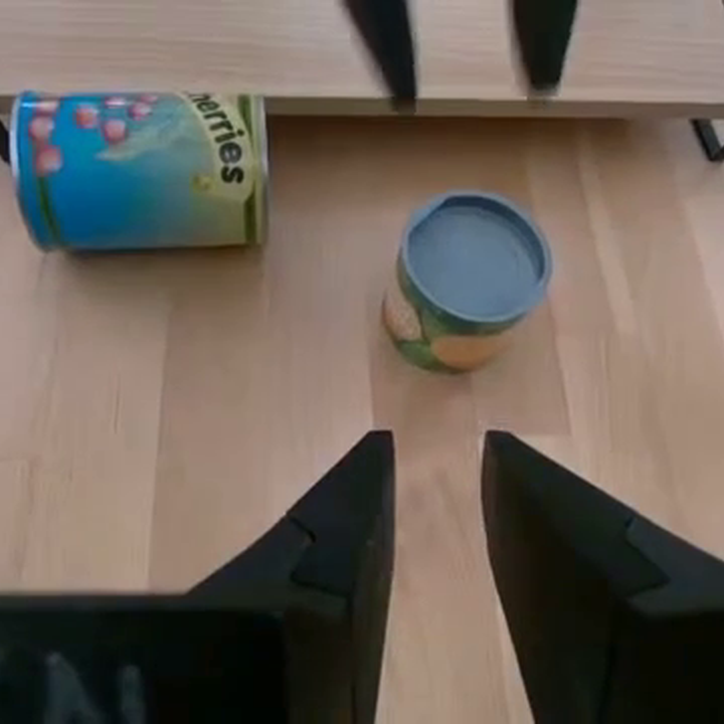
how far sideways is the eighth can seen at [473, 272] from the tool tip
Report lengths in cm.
2.6 cm right
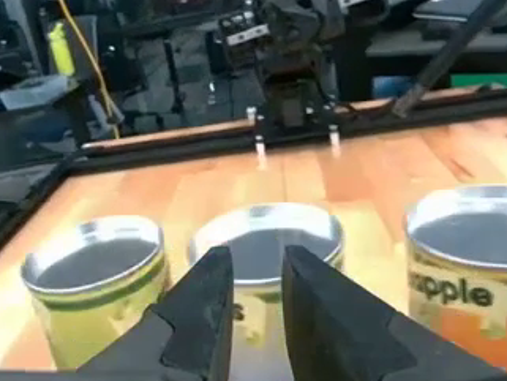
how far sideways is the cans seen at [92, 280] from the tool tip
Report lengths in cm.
6.4 cm left
